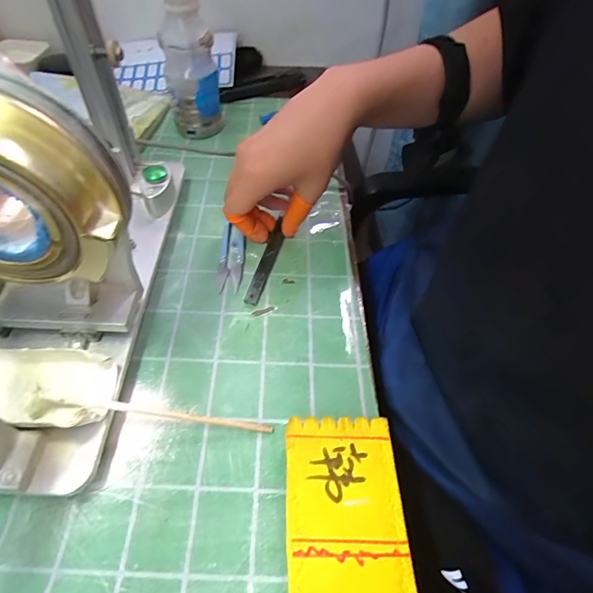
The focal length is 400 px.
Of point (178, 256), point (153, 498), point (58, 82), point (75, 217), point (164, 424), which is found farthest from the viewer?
point (58, 82)

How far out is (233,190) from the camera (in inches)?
14.03

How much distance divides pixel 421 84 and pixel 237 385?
29.5cm

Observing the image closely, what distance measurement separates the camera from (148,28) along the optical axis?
66.1 centimetres

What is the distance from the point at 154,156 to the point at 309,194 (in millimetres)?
243

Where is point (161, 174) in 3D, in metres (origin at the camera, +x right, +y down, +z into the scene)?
(-0.132, -0.119, 0.386)

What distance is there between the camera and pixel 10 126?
0.181 metres

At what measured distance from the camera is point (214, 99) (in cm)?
49.3

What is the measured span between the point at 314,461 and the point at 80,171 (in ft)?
0.704

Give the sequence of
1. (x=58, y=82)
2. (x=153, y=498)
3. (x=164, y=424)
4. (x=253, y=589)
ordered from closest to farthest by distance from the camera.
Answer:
(x=253, y=589), (x=153, y=498), (x=164, y=424), (x=58, y=82)

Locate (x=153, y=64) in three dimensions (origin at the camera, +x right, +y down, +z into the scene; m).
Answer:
(-0.214, -0.347, 0.593)

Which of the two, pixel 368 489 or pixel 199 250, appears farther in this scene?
pixel 199 250

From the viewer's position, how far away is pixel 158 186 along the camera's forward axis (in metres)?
0.382

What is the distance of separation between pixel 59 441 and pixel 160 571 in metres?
0.102

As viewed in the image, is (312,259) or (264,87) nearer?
(312,259)

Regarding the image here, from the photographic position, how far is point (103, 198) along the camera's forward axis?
21.5 cm

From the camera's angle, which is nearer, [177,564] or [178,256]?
[177,564]

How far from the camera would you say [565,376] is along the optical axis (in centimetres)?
28.9

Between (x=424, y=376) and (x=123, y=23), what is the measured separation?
655 mm

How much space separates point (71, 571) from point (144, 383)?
0.401 ft

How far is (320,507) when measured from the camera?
239mm

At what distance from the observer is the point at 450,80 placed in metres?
0.364

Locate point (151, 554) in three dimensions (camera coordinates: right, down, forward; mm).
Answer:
(-88, 156, 240)
